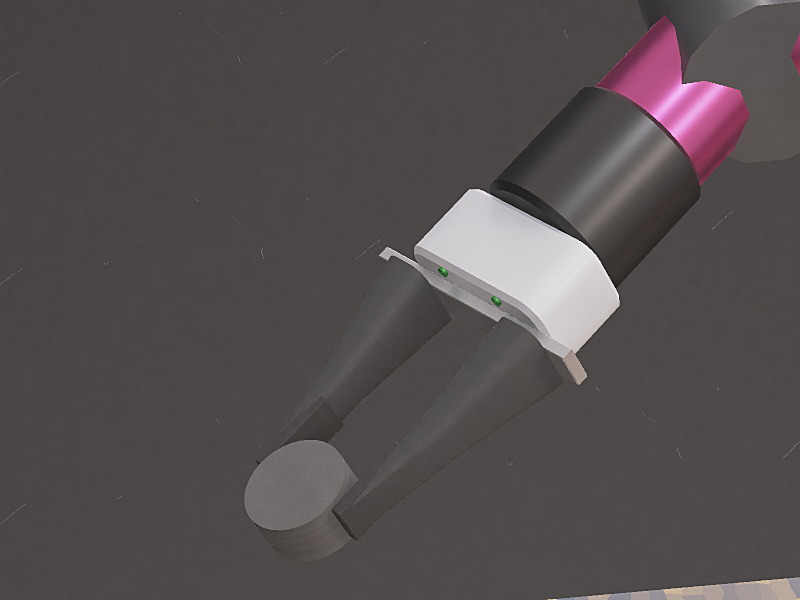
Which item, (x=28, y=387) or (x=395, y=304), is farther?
(x=28, y=387)

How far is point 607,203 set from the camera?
1322mm

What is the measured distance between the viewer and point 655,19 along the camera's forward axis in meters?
1.38

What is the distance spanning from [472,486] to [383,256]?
61.05 inches

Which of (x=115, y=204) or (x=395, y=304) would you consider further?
(x=115, y=204)

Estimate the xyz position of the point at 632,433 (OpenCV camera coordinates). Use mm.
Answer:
(215, 124, 2963)

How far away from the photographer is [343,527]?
1.30 m

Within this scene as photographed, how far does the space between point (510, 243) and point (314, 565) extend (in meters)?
1.53

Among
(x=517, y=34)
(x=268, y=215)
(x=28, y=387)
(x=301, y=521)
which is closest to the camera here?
(x=301, y=521)

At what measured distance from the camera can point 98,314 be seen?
3126mm

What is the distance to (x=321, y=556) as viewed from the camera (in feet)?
4.28

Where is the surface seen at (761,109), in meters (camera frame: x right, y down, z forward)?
(0.153, -0.081, 1.355)

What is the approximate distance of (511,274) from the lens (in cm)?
131.5

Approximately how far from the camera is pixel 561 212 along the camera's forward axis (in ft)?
4.32

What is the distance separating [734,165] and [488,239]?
6.546ft

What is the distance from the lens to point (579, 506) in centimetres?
288.4

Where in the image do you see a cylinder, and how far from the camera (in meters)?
(300, 499), 1.298 meters

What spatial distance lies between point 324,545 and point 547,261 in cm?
14.8
